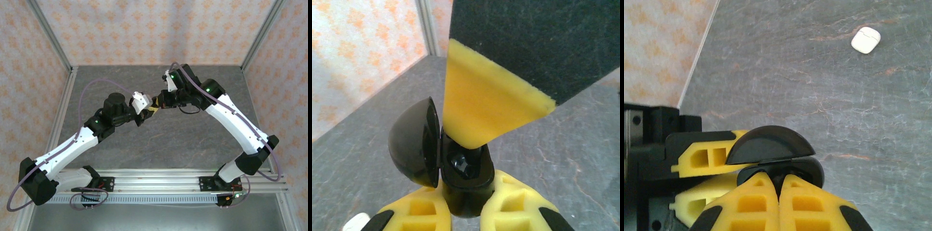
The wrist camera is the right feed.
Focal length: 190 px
Distance of the point at (851, 50) from the lens in millimetres? A rough figure will do.
387 mm
Looking at this photo, is the lid near (769, 143) or the point at (778, 121) farther from where the picture was taken?
The point at (778, 121)
Which is the far one, the point at (852, 138) or the point at (675, 220)?
The point at (852, 138)
Estimate the distance that separates the lid near (769, 143) and the point at (852, 138). In millimetres, please. A rough figure will do.
314 mm
